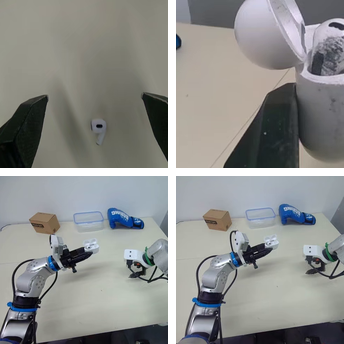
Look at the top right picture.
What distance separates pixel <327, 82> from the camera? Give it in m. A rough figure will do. I'd estimate 0.07 meters.
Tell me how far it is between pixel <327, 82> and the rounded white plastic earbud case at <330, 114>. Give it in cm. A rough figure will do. Looks like 1 centimeter.
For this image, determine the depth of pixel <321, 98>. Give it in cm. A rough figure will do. The camera is 8 centimeters from pixel <321, 98>.
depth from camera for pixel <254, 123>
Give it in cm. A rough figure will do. About 8 centimeters.
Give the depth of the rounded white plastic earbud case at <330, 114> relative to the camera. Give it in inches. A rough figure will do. It's about 3 inches away.
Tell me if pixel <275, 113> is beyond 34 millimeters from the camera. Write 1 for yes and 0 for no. 1
